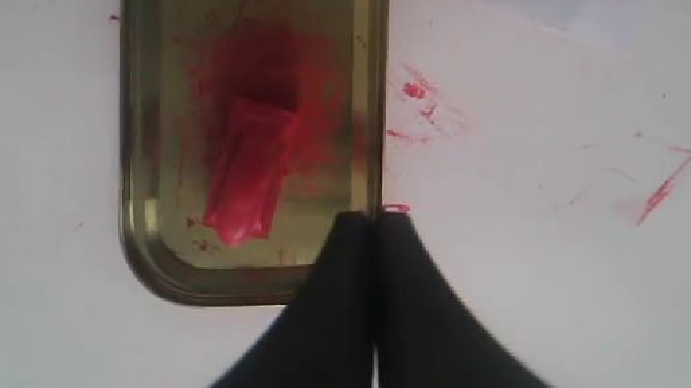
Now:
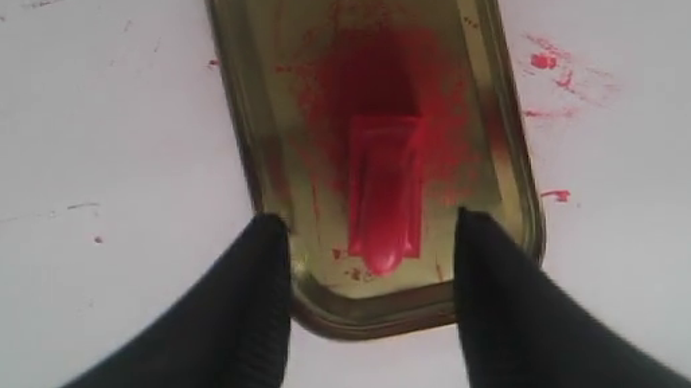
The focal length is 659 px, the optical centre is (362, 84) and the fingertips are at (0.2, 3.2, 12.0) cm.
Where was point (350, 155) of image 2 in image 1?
[225, 134]
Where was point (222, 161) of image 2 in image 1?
[99, 115]
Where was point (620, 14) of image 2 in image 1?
[484, 65]
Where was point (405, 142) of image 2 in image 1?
[278, 134]
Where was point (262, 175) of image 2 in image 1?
[136, 136]
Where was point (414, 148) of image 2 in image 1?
[285, 140]
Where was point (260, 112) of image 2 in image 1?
[148, 75]
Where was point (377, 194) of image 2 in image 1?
[241, 174]
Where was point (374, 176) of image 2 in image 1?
[242, 158]
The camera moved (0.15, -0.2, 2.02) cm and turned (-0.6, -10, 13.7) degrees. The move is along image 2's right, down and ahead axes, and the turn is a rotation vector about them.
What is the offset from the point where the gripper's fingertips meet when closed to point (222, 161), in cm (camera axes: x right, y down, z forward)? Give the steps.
Match in image 1: (99, 115)
Lens distortion: small, but the point shifts too little to triangulate reliably
Depth: about 21.3 cm
Right of the camera = (x - centre x) * depth / focal length = (222 - 362) * 21.3 / 659 = -4.5 cm
Down from the camera = (y - centre y) * depth / focal length = (161 - 84) * 21.3 / 659 = 2.5 cm
From the fingertips = (right, down, depth) - fingertips = (-4.5, 2.5, 21.3) - (0.2, 3.2, 12.0) = (-4.7, -0.7, 9.3) cm
Between the fingers? no
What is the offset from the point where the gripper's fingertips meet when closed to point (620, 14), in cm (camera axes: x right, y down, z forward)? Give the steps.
Match in image 1: (484, 65)
Lens distortion: small, but the point shifts too little to triangulate reliably
Depth: about 20.5 cm
Right of the camera = (x - centre x) * depth / focal length = (620 - 362) * 20.5 / 659 = 8.0 cm
Down from the camera = (y - centre y) * depth / focal length = (14 - 84) * 20.5 / 659 = -2.2 cm
From the fingertips = (right, down, depth) - fingertips = (8.0, -2.2, 20.5) - (0.2, 3.2, 12.0) = (7.8, -5.4, 8.5) cm
Between the fingers? no
